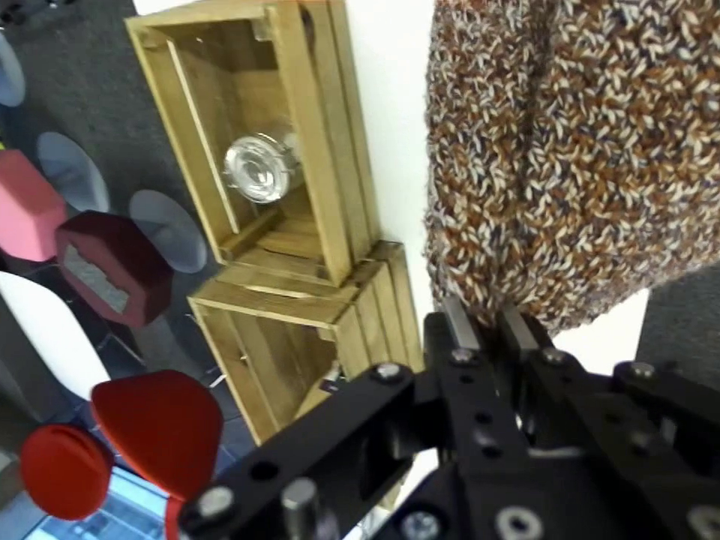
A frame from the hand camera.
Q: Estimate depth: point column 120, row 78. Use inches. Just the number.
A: 81.7
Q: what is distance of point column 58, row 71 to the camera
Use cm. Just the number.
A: 221.8
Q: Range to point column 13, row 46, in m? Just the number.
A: 2.264
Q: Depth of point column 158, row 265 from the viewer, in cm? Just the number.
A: 226.0
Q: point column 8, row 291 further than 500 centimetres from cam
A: No.
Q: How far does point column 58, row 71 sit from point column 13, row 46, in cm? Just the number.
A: 25.4
